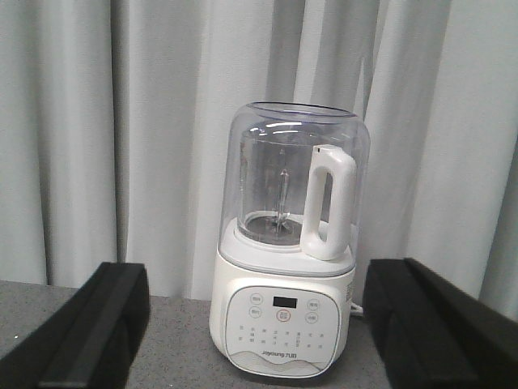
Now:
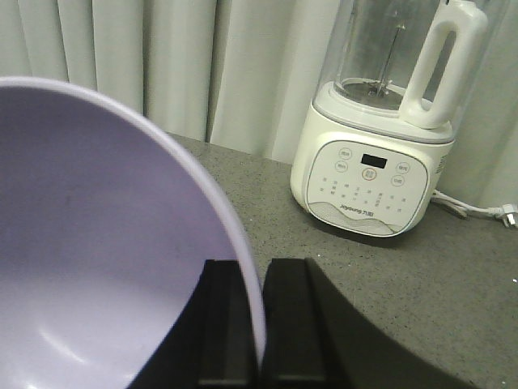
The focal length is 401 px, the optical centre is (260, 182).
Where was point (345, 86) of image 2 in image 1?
[248, 224]
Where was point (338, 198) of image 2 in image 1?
[259, 344]
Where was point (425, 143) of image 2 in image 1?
[328, 277]
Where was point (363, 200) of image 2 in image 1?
[284, 343]
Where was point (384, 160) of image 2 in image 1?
[295, 300]
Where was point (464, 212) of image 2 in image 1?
hidden
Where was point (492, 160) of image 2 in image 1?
hidden
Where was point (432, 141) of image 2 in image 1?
[334, 273]
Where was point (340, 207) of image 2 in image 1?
[262, 353]
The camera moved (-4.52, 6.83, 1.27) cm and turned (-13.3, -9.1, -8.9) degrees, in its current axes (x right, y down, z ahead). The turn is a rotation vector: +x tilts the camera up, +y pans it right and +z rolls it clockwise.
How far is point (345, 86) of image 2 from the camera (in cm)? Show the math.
In image 1: (248, 224)
Lens distortion: small
Without the rotation = (248, 224) rotated by (13.3, 9.1, 8.9) degrees = (313, 133)
Shift in y = 133 − 86 = 47 px
Pixels from centre = 133 − 182 = -49 px
Depth = (focal length × move down − pixels from centre × move ahead) / shift = (401 × 6.83 − (-49) × 1.27) / 47 = (2738.83 − (-62.23)) / 47 = 2801.06 / 47 = 59.6 cm
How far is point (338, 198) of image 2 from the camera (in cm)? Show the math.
In image 1: (259, 344)
Lens distortion: small
Without the rotation = (259, 344) rotated by (13.3, 9.1, 8.9) degrees = (304, 247)
Shift in y = 247 − 198 = 49 px
Pixels from centre = 247 − 182 = 65 px
Depth = (focal length × move down − pixels from centre × move ahead) / shift = (401 × 6.83 − 65 × 1.27) / 49 = (2738.83 − 82.55) / 49 = 2656.28 / 49 = 54.2 cm
